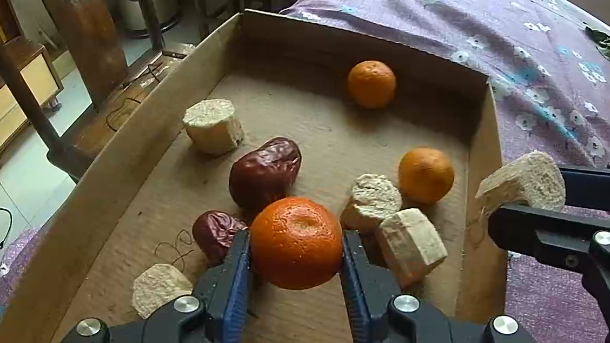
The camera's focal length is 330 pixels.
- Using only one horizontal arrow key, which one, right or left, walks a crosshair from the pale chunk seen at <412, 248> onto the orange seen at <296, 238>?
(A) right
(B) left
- (B)
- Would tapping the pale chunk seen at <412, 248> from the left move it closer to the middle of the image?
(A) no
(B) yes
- (A)
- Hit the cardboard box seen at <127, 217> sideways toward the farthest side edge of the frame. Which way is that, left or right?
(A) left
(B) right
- (B)
